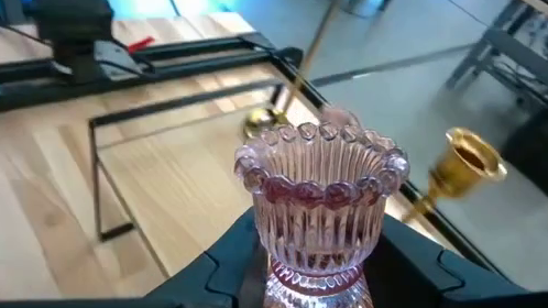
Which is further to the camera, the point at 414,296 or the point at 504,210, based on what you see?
the point at 504,210

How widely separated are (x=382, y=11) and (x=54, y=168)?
12.366ft

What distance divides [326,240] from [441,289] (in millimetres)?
25

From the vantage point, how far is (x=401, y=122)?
2390 millimetres

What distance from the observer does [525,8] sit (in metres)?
2.65

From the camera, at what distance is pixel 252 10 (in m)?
2.84

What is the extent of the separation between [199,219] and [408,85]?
2.79m

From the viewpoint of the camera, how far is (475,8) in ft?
13.71

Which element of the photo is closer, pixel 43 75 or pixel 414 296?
pixel 414 296

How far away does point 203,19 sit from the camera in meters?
0.76

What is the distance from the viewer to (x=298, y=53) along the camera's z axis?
2.520 feet

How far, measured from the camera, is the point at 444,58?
3.32 meters

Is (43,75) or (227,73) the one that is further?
(227,73)

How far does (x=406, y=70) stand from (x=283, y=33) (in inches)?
42.02

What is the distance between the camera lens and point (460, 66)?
298.9cm

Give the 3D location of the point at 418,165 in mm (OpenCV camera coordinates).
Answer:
(881, 70, 2142)

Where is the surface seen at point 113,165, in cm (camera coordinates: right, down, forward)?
(-13.1, 1.0, 29.7)

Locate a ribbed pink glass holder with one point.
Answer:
(321,205)
